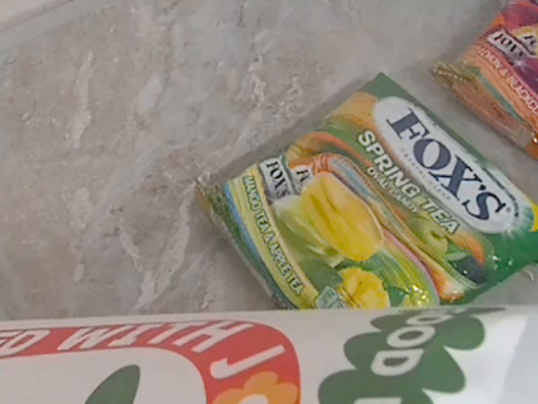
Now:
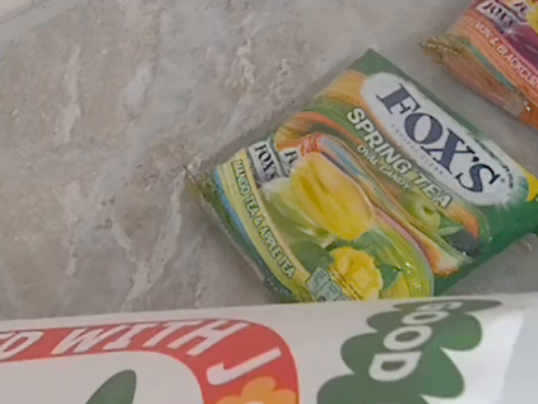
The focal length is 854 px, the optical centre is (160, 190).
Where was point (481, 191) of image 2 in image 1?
[487, 219]
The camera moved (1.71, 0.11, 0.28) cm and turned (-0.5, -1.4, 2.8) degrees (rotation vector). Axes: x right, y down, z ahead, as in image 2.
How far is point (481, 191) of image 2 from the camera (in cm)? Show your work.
In image 1: (487, 219)
Lens distortion: small
With the camera's turn undone = (487, 219) rotated by (0.5, 1.4, -2.8) degrees = (512, 195)
Disparity in x = 512 - 481 = 31 px
Pixels from centre = 512 - 160 = 352 px
Depth = (focal length · move right - pixels from centre · move ahead) / disparity = (854 · 1.71 - 352 · 0.28) / 31 = (1460.34 - 98.56) / 31 = 1361.78 / 31 = 43.9 cm
